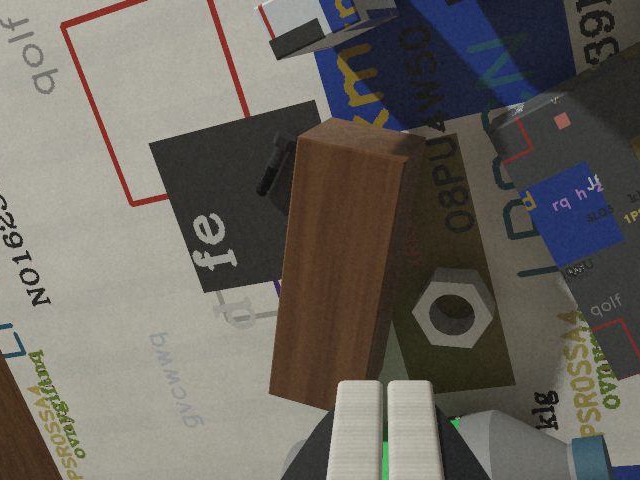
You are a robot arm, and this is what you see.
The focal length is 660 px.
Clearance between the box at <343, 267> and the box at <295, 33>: 30 mm
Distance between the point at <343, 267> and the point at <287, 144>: 66 mm
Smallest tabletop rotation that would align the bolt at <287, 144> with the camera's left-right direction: 64°
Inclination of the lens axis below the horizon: 63°
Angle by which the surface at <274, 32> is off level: 0°
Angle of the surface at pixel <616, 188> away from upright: 90°
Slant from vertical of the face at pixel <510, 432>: 2°
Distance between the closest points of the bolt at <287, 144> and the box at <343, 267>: 13 mm
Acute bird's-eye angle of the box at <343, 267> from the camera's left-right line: 83°
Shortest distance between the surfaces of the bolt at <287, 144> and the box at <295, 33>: 44 mm
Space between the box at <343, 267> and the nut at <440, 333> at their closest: 11 mm
